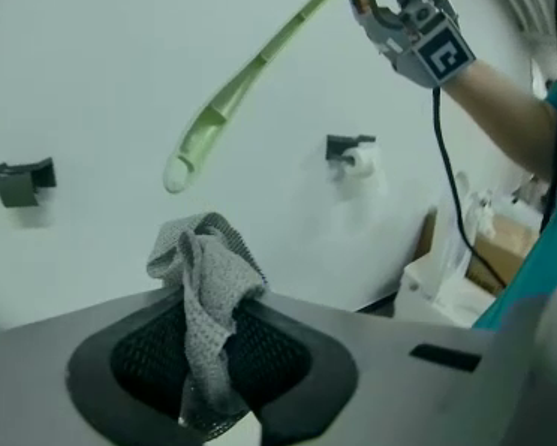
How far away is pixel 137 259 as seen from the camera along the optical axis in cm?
69.5

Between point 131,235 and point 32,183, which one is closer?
point 32,183

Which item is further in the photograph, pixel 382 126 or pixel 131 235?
pixel 382 126

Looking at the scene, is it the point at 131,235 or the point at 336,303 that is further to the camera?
the point at 336,303

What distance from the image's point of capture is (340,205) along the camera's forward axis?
1.031 metres

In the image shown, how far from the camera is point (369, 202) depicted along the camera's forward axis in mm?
1122

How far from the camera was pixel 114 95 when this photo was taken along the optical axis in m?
0.456

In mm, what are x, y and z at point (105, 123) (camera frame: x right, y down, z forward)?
(-484, -281, 476)

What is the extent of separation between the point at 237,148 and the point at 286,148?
0.610ft

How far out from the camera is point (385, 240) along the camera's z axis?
132.2cm

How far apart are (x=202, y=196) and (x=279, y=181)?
11.18 inches

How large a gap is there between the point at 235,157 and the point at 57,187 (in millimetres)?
598

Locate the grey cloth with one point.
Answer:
(205, 295)

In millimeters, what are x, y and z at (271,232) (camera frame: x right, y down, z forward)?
(-25, 38, 908)

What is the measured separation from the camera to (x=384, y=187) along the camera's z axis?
114.1 centimetres

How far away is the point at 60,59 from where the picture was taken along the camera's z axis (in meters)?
0.326

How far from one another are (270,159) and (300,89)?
27.3 centimetres

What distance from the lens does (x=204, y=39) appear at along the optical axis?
516 mm
